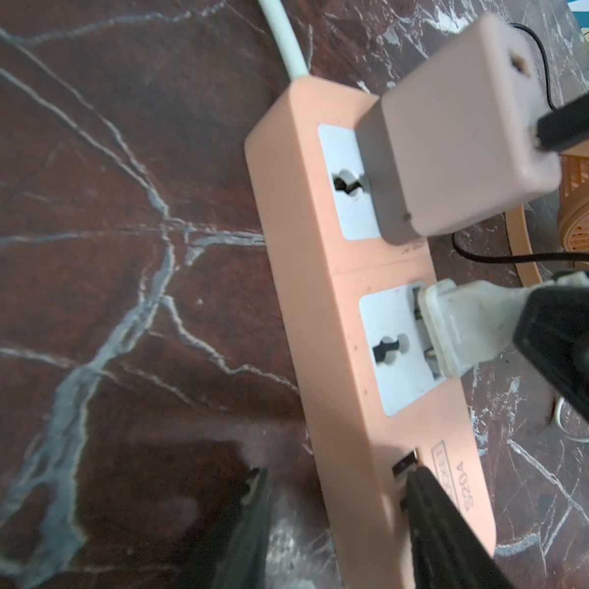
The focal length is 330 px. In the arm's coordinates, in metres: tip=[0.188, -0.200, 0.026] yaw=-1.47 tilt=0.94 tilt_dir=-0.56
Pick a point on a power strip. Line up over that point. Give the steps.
Power strip: pixel (385, 412)
Where the gripper would land: (299, 466)
Offset right in the picture ≈ 0.009 m
Offset up in the picture ≈ 0.018 m
Picture right, in the arm's axes = (cos(yaw), sin(yaw)) = (cos(-1.47), sin(-1.47)) = (0.101, -0.995)
Picture up, in the arm's axes = (-sin(yaw), cos(yaw)) = (0.995, 0.101)
Move = offset right × picture right + offset up × picture up = 0.009 × (0.101, -0.995) + 0.018 × (0.995, 0.101) = (0.019, -0.007) m
Target = tip + move = (0.188, -0.200) + (0.019, -0.007) = (0.207, -0.207) m
Distance to move = √(0.019² + (-0.007)²) = 0.02025 m
Lined up already (within 0.02 m)? 0.02025 ≥ 0.02, so no
